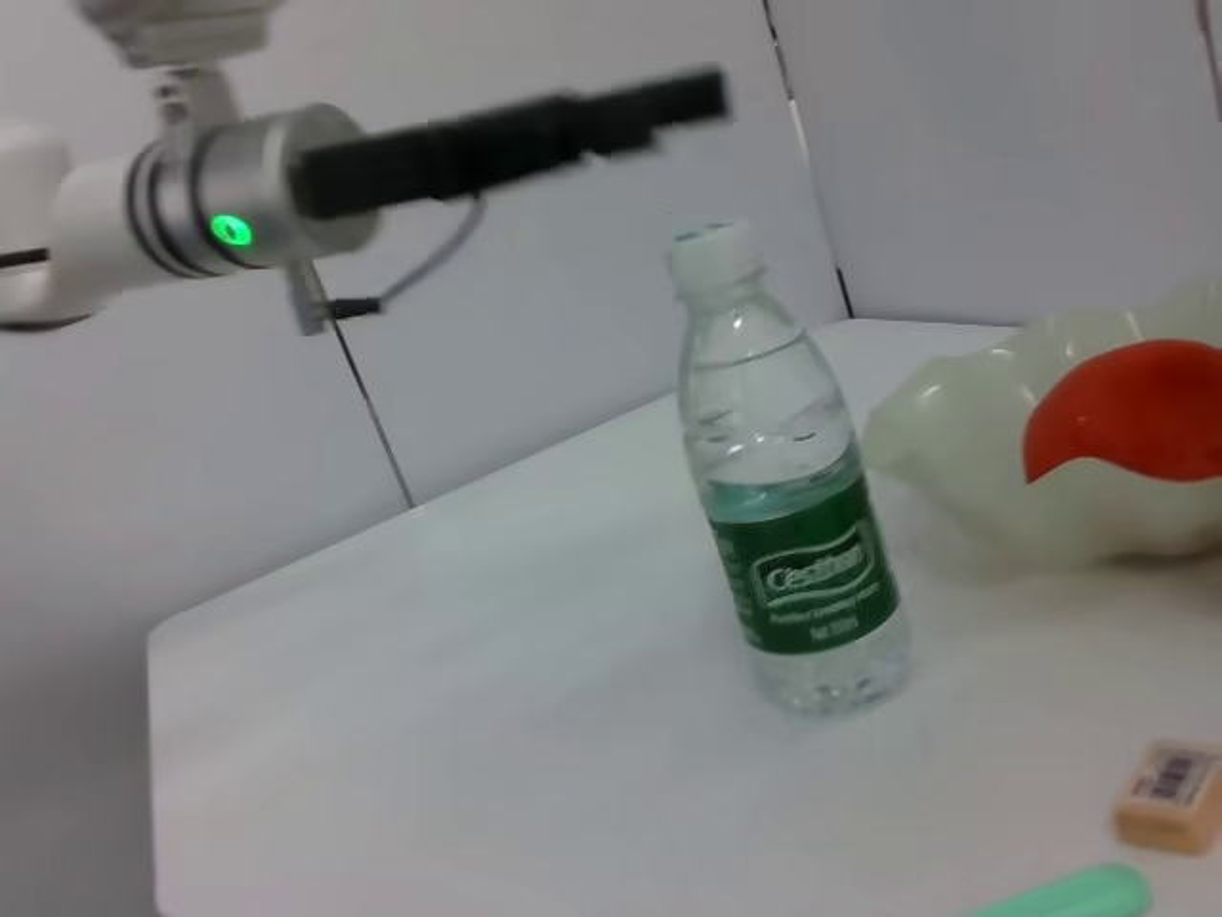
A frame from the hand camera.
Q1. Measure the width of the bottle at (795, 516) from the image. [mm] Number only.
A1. 59

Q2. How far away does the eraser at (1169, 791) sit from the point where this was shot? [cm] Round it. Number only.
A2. 31

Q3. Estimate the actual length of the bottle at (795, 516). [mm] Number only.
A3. 176

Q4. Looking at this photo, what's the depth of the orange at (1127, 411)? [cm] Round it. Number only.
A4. 44

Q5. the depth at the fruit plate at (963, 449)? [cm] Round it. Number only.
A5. 55

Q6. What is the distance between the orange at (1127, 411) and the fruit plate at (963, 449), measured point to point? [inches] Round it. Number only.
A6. 4

